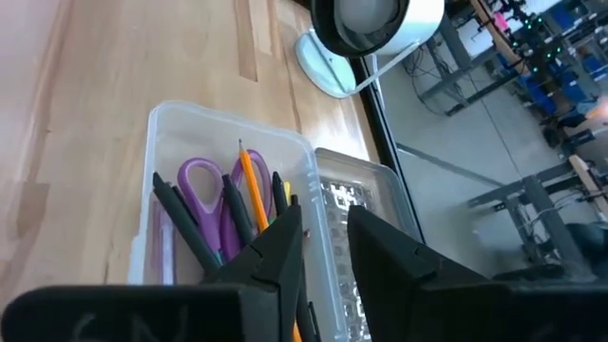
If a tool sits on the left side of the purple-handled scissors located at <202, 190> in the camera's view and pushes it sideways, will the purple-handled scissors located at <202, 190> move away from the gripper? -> No
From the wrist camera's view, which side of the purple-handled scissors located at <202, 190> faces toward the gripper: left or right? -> Right
